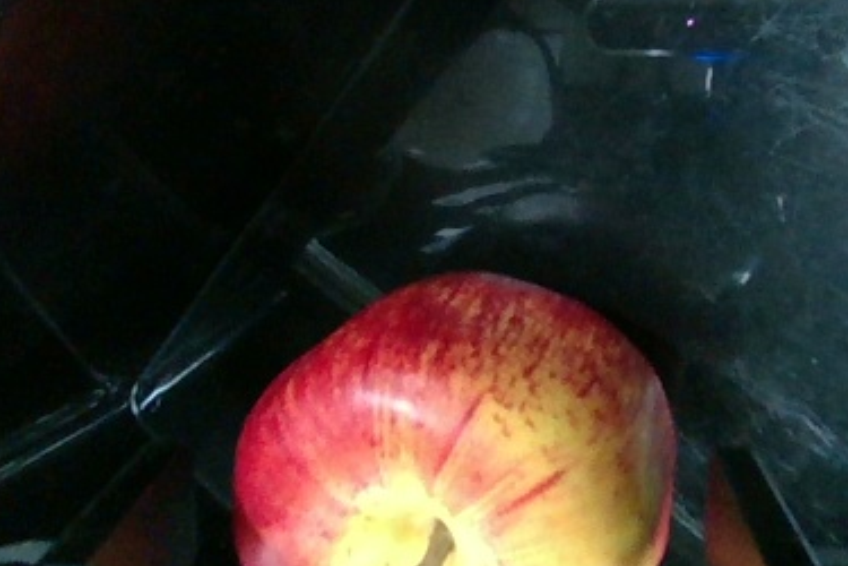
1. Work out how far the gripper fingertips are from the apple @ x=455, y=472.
approx. 47 mm
